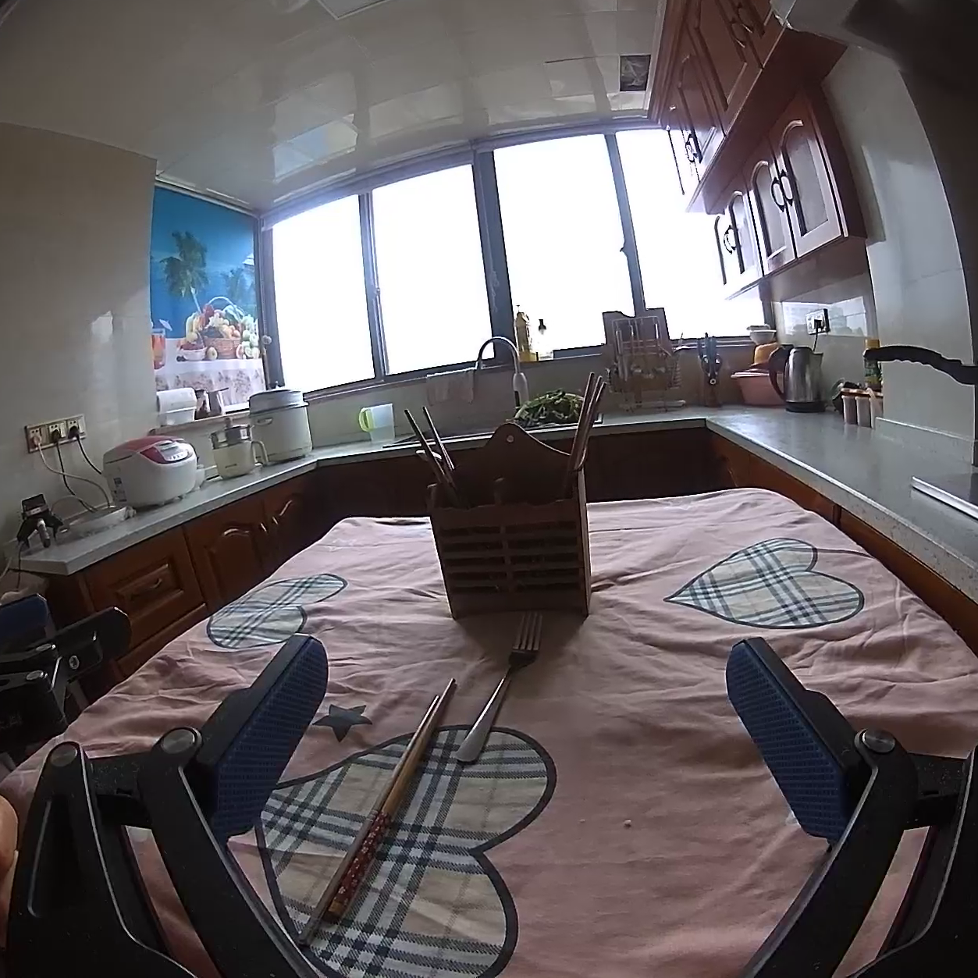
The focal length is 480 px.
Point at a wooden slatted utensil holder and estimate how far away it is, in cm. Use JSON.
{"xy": [515, 549], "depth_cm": 45.5}
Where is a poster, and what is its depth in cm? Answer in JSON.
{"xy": [203, 275], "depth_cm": 180.2}
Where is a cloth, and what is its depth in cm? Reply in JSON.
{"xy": [632, 838], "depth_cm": 19.9}
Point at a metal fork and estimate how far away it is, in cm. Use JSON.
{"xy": [524, 652], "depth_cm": 40.1}
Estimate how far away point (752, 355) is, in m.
1.861
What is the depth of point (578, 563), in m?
0.448
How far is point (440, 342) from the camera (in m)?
2.320
